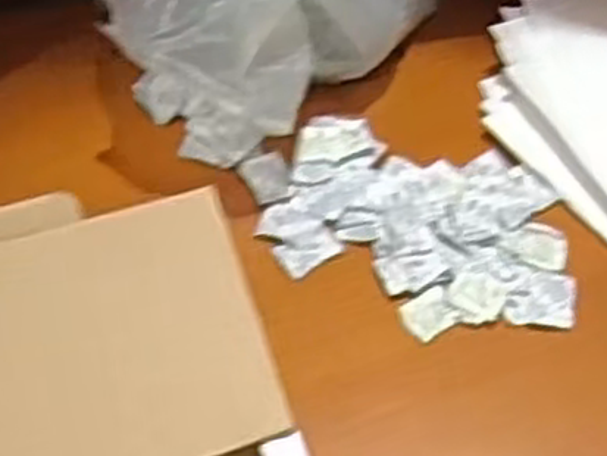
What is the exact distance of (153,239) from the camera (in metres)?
0.586

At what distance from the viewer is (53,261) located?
587 millimetres

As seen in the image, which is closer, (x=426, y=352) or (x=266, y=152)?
(x=426, y=352)

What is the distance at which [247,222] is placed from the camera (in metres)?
0.739

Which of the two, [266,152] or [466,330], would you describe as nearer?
[466,330]

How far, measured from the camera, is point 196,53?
68.1cm

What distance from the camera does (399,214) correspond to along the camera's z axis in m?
0.721

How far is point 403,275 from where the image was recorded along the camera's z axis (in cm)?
69.6

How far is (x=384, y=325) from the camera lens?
683mm

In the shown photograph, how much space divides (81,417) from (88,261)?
3.11 inches

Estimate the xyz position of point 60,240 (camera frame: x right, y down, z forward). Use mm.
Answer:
(-126, 5, 588)

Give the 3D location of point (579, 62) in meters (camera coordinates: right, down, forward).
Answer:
(0.211, -0.126, 0.800)

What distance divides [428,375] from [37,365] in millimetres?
228

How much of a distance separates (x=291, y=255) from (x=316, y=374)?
85 mm

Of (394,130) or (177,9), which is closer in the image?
(177,9)

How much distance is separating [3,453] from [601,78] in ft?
1.589

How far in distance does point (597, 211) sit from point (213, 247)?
28.2cm

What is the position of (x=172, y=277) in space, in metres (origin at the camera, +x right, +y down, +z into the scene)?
(-0.067, 0.025, 0.581)

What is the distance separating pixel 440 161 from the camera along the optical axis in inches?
29.79

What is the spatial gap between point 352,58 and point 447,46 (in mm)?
101

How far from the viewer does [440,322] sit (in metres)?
0.678
